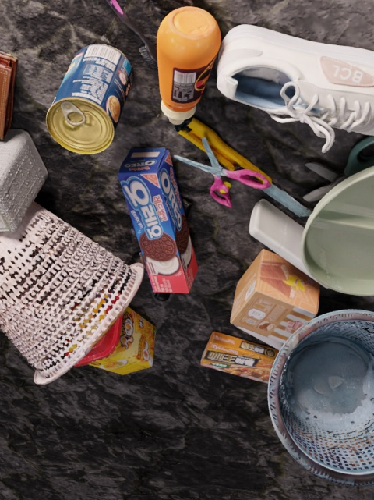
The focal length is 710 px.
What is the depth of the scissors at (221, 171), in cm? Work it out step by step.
Edges: (174, 156), (271, 185)
Actual size across the line of sight ≈ 12.7 cm
Size in pixels = √((271 − 174)² + (185 − 156)²) = 101 px
Depth = focal length × actual size ÷ size in pixels = 710 × 12.7 ÷ 101 = 89.3 cm
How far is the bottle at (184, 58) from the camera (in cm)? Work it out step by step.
Edges: (202, 9), (164, 114)
Actual size across the line of sight ≈ 12.3 cm
Size in pixels = √((202 − 164)² + (114 − 9)²) = 112 px
Depth = focal length × actual size ÷ size in pixels = 710 × 12.3 ÷ 112 = 78.0 cm
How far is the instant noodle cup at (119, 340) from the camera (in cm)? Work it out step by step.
Edges: (130, 307), (77, 366)
Actual size across the line of sight ≈ 13.0 cm
Size in pixels = √((130 − 77)² + (366 − 307)²) = 79 px
Depth = focal length × actual size ÷ size in pixels = 710 × 13.0 ÷ 79 = 116.8 cm
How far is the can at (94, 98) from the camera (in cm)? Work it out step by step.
Edges: (116, 48), (67, 150)
Actual size across the line of sight ≈ 12.7 cm
Size in pixels = √((116 − 67)² + (150 − 48)²) = 113 px
Depth = focal length × actual size ÷ size in pixels = 710 × 12.7 ÷ 113 = 79.8 cm
